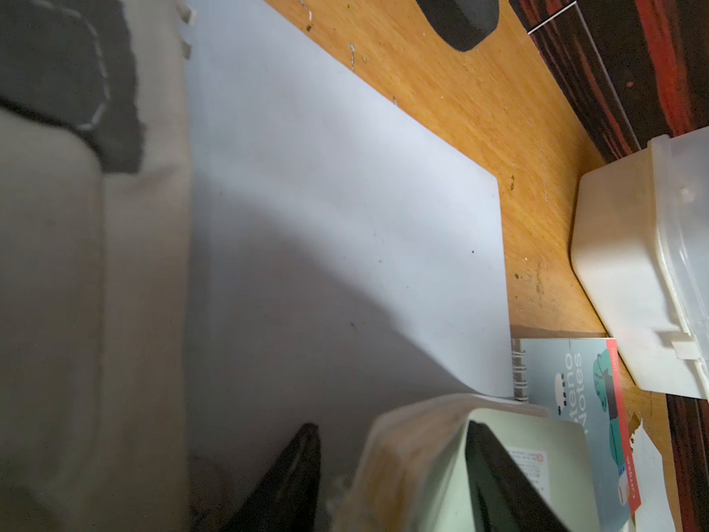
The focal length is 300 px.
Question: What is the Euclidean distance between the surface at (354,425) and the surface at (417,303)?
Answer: Approx. 5.5 cm.

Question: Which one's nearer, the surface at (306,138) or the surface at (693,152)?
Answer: The surface at (306,138).

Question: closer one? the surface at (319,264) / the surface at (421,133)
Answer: The surface at (319,264).

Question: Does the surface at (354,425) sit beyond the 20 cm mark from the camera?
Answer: No.

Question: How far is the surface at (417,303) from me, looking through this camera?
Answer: Approx. 13.5 cm.

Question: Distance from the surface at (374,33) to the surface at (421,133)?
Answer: Approx. 5.0 cm.

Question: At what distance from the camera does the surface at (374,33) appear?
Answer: Approx. 14.7 cm.

